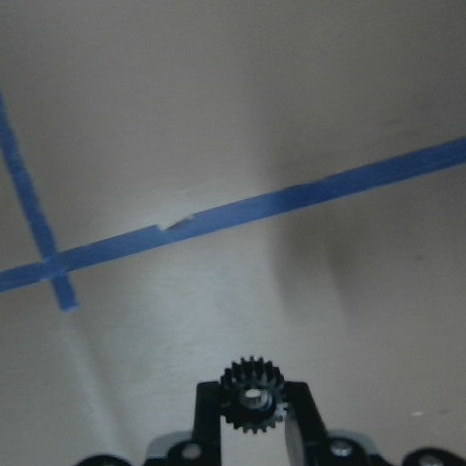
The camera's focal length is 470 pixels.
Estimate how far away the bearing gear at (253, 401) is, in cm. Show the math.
Actual size ≈ 2.2 cm
Edge pixels: (249, 359), (256, 432)
Size in the image = √((256 - 249)² + (432 - 359)²) = 73 px
Depth = focal length × actual size / size in the image = 470 × 2.2 / 73 = 14.2 cm
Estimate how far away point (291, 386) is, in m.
0.15
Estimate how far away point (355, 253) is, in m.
0.20
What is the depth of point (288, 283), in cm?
20.7
